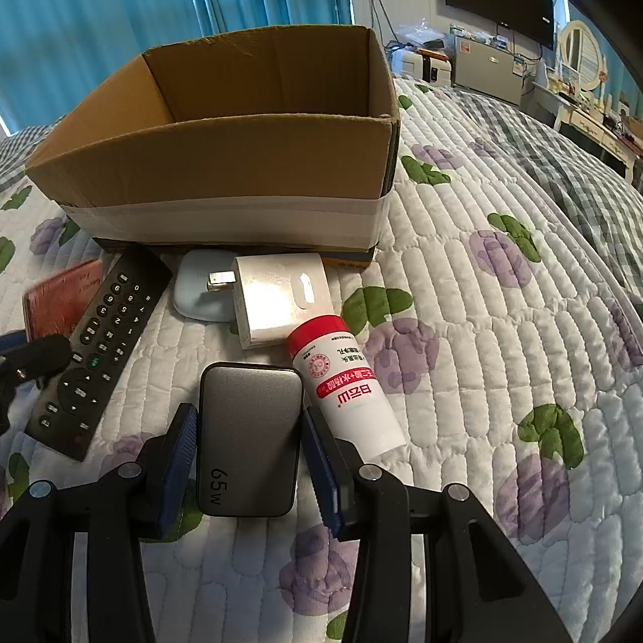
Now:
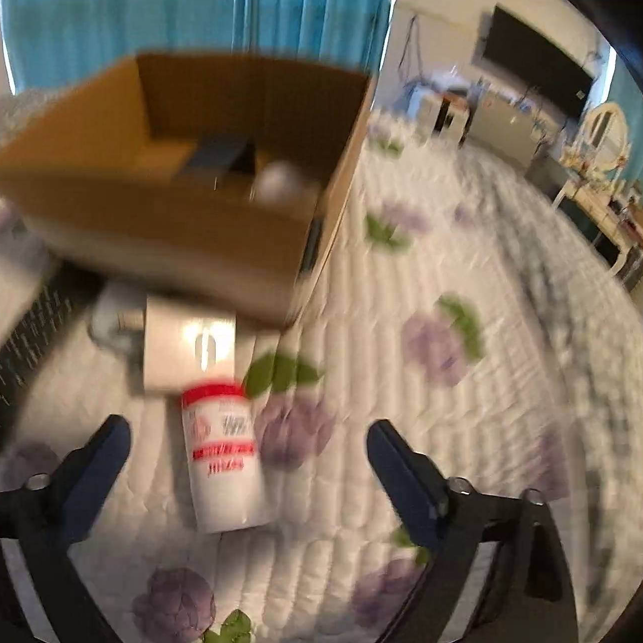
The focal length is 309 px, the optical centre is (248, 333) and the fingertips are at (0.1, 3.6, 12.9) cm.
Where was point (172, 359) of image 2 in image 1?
[271, 307]
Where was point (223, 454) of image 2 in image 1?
[348, 383]
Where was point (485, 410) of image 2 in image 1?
[558, 301]
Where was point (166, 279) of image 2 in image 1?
[242, 238]
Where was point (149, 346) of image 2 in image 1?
[246, 298]
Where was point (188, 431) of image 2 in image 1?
[305, 372]
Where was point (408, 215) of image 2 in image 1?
[438, 152]
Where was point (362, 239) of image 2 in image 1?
[407, 179]
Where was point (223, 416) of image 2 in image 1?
[338, 346]
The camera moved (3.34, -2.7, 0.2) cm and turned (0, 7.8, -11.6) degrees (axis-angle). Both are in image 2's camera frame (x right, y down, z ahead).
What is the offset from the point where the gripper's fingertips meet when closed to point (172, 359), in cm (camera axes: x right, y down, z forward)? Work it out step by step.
Match in image 1: (271, 307)
Lens distortion: small
With the camera's turn undone = (271, 307) rotated by (0, -7.8, 11.6) degrees = (234, 308)
Shift in x = 234 - 172 = 62 px
Pixels from centre = 234 - 248 = -14 px
Depth = (focal length * move right - pixels from centre * move ahead) / shift = (309 * 3.34 - (-14) * 0.2) / 62 = (1032.06 - (-2.8)) / 62 = 1034.86 / 62 = 16.7 cm
Right of the camera = (x - centre x) * depth / focal length = (172 - 248) * 16.7 / 309 = -4.1 cm
Down from the camera = (y - centre y) * depth / focal length = (359 - 333) * 16.7 / 309 = 1.4 cm
Offset = (right, down, depth) - fingertips = (-4.1, 1.4, 16.7) - (0.1, 3.6, 12.9) = (-4.2, -2.2, 3.8) cm
Would the fingertips close on that exact spot? no
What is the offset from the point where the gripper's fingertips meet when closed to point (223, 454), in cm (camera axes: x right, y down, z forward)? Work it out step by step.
Match in image 1: (348, 383)
Lens distortion: too large to triangulate
Estimated depth ~ 13.7 cm
Right of the camera ~ -1.2 cm
Down from the camera ~ 5.7 cm
Offset = (right, down, depth) - fingertips = (-1.2, 5.7, 13.7) - (0.1, 3.6, 12.9) = (-1.3, 2.1, 0.8) cm
Would the fingertips close on that exact spot? no
